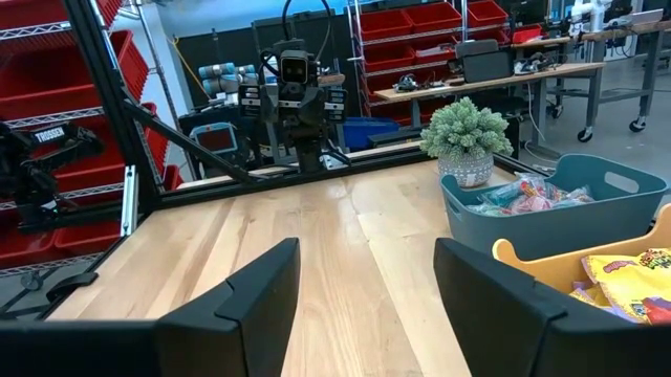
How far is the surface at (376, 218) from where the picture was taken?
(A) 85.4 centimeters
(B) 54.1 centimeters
B
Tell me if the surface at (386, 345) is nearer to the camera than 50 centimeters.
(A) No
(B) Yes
B
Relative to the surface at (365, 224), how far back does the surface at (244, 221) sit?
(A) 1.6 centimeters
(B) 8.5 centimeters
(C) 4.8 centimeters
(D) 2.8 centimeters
B
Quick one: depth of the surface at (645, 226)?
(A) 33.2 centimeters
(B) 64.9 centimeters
A
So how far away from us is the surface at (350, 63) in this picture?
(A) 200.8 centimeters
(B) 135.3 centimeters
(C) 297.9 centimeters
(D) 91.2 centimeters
C
